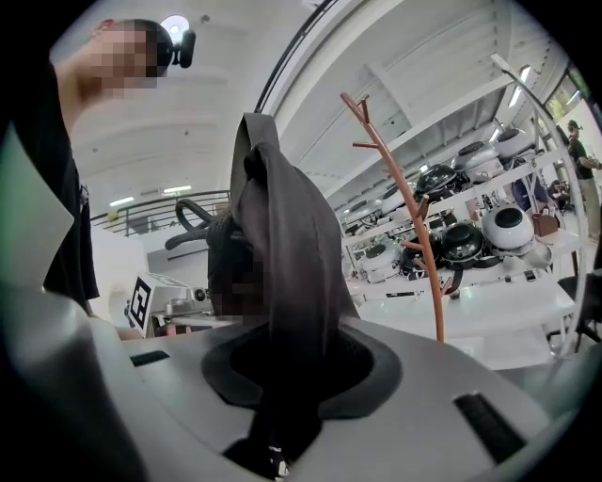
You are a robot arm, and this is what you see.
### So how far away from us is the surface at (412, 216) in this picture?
0.484 m

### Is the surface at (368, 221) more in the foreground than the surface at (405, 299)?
yes

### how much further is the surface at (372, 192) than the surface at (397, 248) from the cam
0.437 m

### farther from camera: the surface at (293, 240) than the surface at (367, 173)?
no

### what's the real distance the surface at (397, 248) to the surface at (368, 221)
0.422 m

